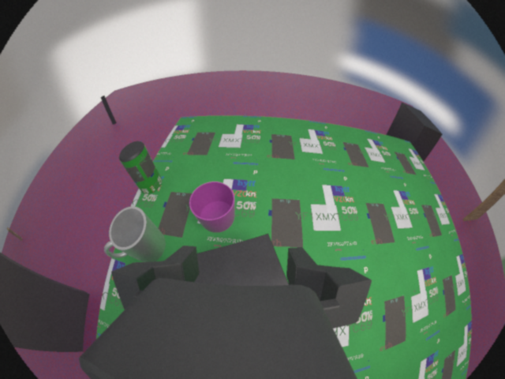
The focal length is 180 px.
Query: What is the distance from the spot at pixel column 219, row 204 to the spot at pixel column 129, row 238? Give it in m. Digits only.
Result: 0.208
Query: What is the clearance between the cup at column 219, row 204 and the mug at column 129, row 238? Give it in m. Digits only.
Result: 0.078
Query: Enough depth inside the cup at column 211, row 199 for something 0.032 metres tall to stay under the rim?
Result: yes
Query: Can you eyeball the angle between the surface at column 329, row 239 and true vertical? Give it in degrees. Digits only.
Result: 90
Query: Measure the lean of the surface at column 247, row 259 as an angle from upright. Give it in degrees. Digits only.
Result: 90
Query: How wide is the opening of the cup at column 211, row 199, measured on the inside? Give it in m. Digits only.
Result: 0.078
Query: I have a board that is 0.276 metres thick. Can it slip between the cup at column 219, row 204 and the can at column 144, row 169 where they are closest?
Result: no
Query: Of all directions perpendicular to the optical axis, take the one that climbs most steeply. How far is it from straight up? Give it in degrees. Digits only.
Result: 53
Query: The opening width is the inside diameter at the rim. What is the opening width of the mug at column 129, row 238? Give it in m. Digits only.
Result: 0.074
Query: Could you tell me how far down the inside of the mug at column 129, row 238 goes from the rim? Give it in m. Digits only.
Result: 0.084
